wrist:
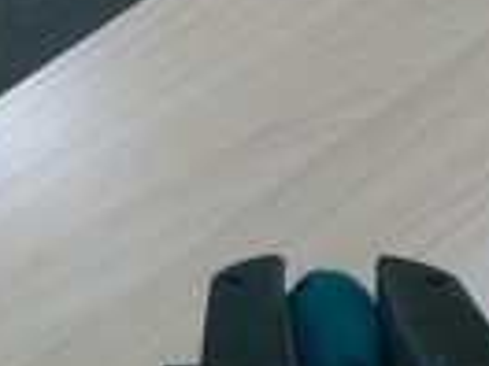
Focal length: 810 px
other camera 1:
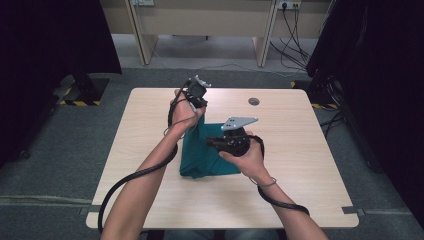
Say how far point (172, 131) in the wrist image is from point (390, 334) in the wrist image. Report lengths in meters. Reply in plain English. Point (390, 334) in the wrist image lies at a distance from point (172, 131) in the wrist image of about 0.232 m.
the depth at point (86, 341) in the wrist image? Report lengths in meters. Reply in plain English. The range from the camera to point (86, 341) in the wrist image is 0.275 m.
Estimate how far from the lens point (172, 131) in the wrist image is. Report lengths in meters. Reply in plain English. Point (172, 131) in the wrist image has a depth from the camera of 0.320 m.
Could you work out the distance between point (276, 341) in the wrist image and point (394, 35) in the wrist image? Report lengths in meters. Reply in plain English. Taking depth into account, point (276, 341) in the wrist image and point (394, 35) in the wrist image are 0.253 m apart.
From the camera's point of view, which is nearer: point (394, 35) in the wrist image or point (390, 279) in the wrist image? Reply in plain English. Measured from the camera, the closer of point (394, 35) in the wrist image and point (390, 279) in the wrist image is point (390, 279) in the wrist image.
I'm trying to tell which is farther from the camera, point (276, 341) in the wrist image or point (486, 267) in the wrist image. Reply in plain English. Comparing how far point (276, 341) in the wrist image and point (486, 267) in the wrist image are from the camera, the farther is point (486, 267) in the wrist image.
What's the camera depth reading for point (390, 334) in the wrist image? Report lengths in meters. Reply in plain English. Point (390, 334) in the wrist image sits 0.096 m from the camera.
